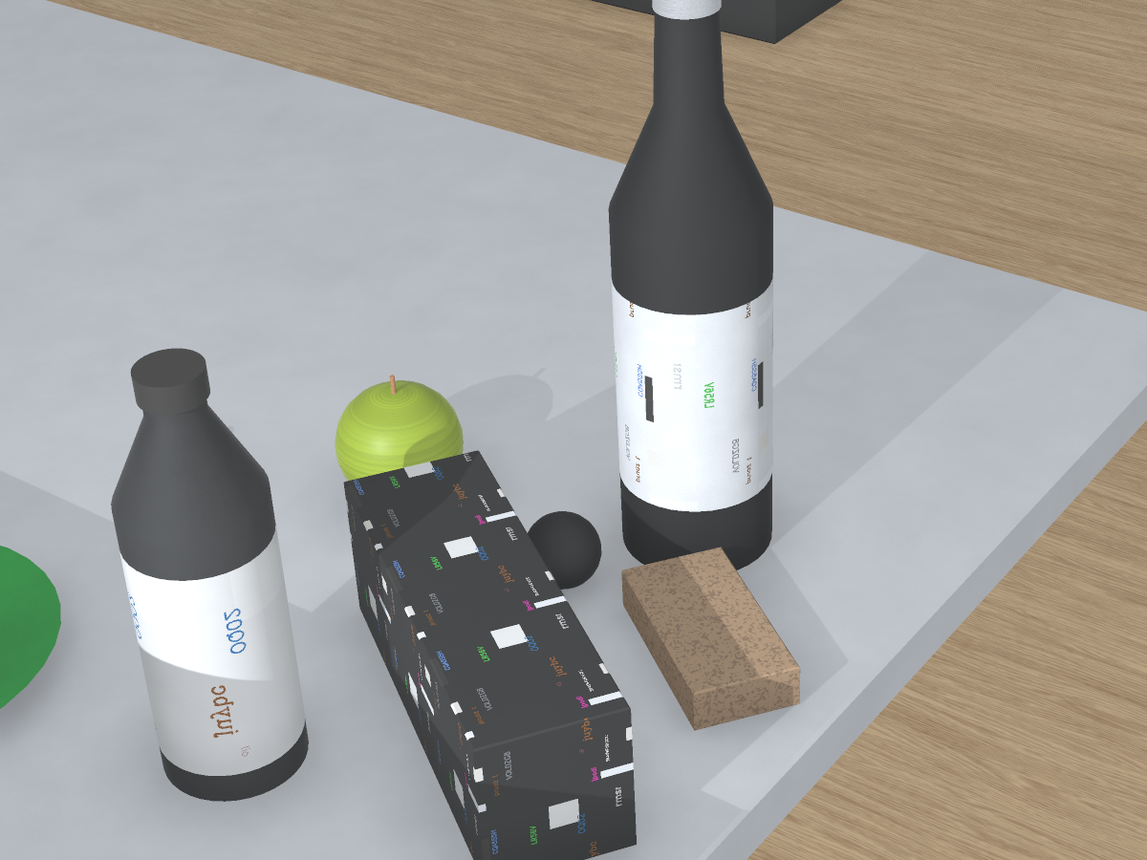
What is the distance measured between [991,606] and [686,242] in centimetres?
126.7

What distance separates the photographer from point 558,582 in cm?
104.9

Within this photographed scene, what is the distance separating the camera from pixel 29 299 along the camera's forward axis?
133.7 centimetres

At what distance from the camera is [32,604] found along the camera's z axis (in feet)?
3.460

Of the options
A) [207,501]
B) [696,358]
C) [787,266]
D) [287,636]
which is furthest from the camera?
[787,266]

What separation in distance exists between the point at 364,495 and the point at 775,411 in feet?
0.922

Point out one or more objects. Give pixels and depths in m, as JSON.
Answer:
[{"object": "box", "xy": [491, 665], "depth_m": 0.899}]

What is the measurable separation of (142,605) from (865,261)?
58.5cm

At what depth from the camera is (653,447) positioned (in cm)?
103.4

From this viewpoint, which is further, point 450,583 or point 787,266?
point 787,266

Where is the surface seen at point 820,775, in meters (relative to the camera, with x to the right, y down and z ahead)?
(0.112, 0.157, 0.984)

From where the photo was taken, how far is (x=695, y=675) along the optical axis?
0.972 m

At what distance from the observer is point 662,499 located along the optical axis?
3.438ft

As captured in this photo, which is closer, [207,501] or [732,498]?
[207,501]

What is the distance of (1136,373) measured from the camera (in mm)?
1206

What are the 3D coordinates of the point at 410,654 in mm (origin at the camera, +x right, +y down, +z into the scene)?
(-71, 98, 946)

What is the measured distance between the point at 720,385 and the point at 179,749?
0.296 metres

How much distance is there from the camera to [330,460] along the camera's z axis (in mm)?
1172
